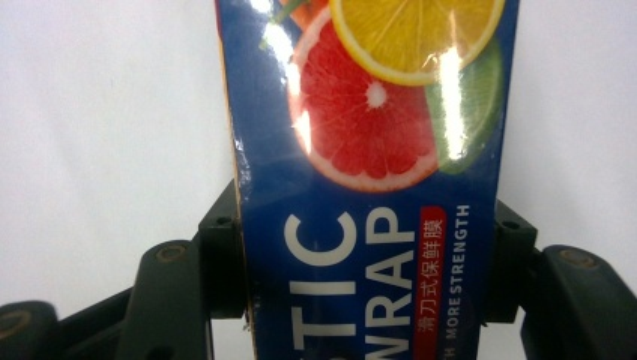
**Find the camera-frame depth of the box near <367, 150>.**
0.055 m

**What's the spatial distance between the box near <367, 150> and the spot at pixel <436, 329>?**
0.040 m

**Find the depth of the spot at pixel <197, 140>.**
0.174 m

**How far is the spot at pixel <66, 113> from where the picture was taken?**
0.173 m

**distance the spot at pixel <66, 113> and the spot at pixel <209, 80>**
0.079 m

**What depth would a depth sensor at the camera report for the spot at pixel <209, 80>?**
0.173 m

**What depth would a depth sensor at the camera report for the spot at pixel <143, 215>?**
0.177 m

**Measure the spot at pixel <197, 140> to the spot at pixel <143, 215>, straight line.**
0.051 m

